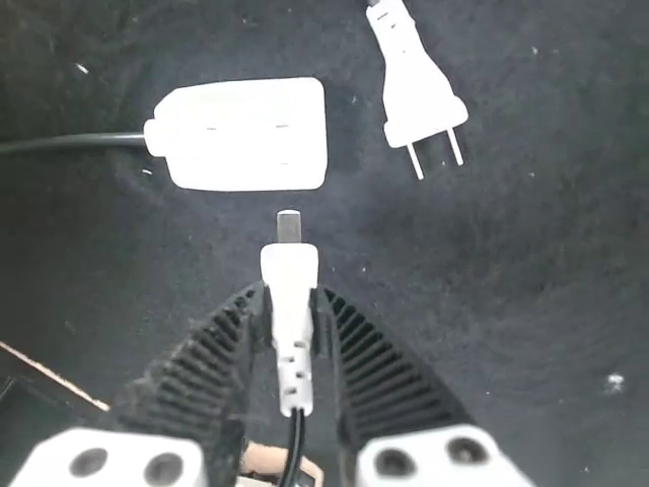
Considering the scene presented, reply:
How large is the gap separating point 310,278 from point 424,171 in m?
0.06

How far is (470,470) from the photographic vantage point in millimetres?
72

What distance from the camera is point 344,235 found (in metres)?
0.17

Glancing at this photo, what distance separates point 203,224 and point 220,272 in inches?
0.89

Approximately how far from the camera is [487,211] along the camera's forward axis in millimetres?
163

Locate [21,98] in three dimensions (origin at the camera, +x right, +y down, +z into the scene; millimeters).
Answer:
(-98, -45, 152)

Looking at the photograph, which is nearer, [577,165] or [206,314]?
[577,165]

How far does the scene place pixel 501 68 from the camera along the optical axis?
0.14 meters

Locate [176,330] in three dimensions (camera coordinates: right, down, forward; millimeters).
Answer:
(-63, 41, 203)

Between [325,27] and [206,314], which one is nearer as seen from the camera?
[325,27]

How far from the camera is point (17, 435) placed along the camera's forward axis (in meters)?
0.23

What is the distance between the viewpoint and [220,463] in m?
0.08

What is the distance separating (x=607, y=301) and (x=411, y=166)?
9.9cm

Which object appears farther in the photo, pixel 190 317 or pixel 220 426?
pixel 190 317

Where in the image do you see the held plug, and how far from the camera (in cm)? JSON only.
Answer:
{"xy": [289, 294], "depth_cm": 12.6}

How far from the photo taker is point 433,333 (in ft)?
0.64

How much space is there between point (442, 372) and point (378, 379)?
4.92 inches

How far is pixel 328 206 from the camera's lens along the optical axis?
6.54 inches
